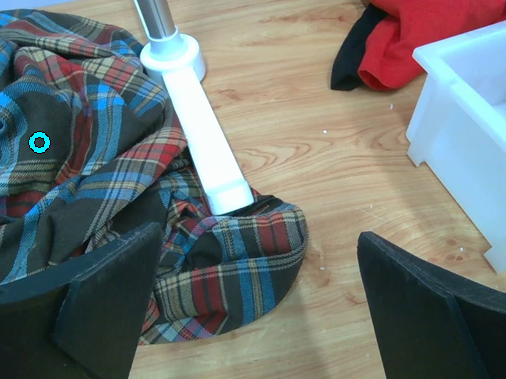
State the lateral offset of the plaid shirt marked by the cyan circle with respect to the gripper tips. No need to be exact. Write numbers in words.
fourteen centimetres left
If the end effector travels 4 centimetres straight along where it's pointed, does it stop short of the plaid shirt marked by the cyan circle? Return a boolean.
true
